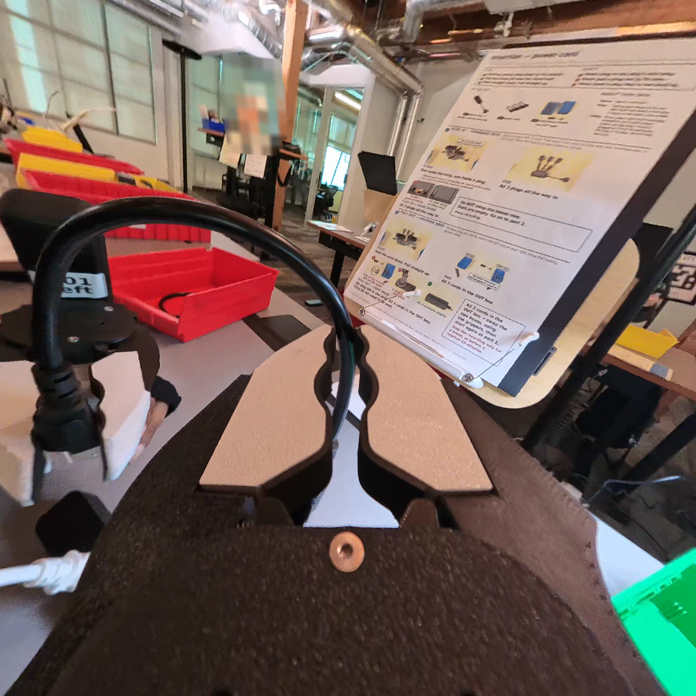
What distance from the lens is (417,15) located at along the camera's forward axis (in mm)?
3069

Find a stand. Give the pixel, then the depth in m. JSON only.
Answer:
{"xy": [508, 226], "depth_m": 0.380}

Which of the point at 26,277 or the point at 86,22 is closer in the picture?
the point at 26,277

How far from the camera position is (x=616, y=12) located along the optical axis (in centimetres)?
298.7

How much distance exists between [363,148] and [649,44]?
531.0cm

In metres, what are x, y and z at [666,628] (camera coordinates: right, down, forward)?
(0.347, 0.306, 0.318)

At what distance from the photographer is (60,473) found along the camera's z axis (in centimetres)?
30.8

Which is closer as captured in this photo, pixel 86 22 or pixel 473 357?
pixel 473 357

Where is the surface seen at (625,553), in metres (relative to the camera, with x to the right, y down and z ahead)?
(0.369, 0.274, 0.389)

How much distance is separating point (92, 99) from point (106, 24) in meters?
1.111

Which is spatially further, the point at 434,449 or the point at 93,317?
the point at 93,317

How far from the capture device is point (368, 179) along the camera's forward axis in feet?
6.686

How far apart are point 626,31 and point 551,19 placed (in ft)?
2.500

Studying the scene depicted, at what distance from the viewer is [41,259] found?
0.106 metres

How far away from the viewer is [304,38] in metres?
3.789

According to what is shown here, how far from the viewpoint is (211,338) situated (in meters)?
0.598

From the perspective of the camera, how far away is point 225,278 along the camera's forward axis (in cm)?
79.7

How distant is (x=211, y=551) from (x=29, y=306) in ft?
0.882
